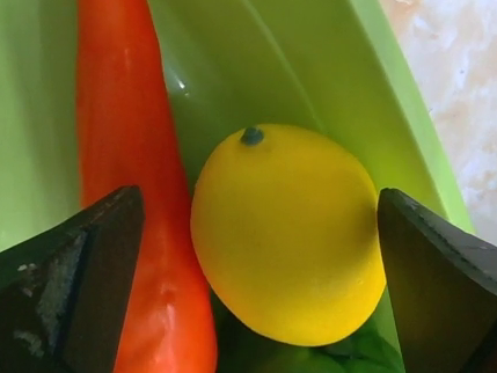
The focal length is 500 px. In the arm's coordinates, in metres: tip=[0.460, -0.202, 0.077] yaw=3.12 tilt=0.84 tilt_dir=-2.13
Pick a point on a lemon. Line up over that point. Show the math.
Lemon: pixel (283, 218)
Where the gripper would land: (256, 201)
Gap right in the image ≈ 0.004 m
Gap up in the image ≈ -0.003 m
Image right, in the arm's axes = (cos(yaw), sin(yaw)) = (cos(3.12), sin(3.12)) = (-1.000, 0.022)
Image up, in the arm's axes = (-sin(yaw), cos(yaw)) = (-0.022, -1.000)
Move = gap right × image right + gap up × image up = 0.004 × (-1.000, 0.022) + (-0.003) × (-0.022, -1.000) = (-0.004, 0.003) m
Goal = tip + move = (0.460, -0.202) + (-0.004, 0.003) = (0.456, -0.199) m
Length of the move = √((-0.004)² + 0.003²) = 0.005 m
Lined up before the move (within 0.02 m)? 0.005 < 0.02, so yes
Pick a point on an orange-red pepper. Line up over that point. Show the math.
Orange-red pepper: pixel (126, 131)
Where the gripper would land: (256, 201)
Gap right in the image ≈ -0.031 m
Gap up in the image ≈ 0.020 m
Image right, in the arm's axes = (cos(yaw), sin(yaw)) = (cos(3.12), sin(3.12)) = (-1.000, 0.022)
Image up, in the arm's axes = (-sin(yaw), cos(yaw)) = (-0.022, -1.000)
Move = gap right × image right + gap up × image up = -0.031 × (-1.000, 0.022) + 0.020 × (-0.022, -1.000) = (0.031, -0.021) m
Goal = tip + move = (0.460, -0.202) + (0.031, -0.021) = (0.491, -0.223) m
Length of the move = √(0.031² + (-0.021)²) = 0.037 m
Lined up before the move (within 0.02 m)? 0.037 ≥ 0.02, so no
